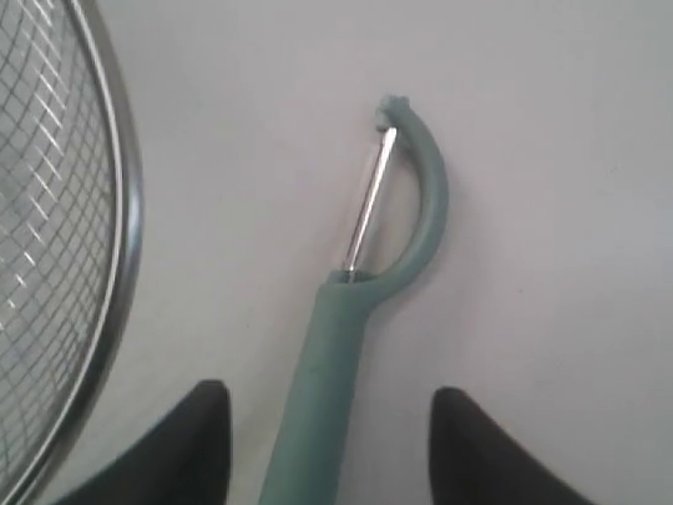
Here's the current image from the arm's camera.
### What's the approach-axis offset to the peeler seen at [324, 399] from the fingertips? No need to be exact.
Along where the gripper points, the separation between its tips and the peeler seen at [324, 399] is 2 inches.

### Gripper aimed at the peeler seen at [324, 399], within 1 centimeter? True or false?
False

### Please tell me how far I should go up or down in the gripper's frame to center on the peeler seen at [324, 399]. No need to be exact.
The up/down move of the end effector in its own frame that lines it up with the peeler seen at [324, 399] is 1 inch down.

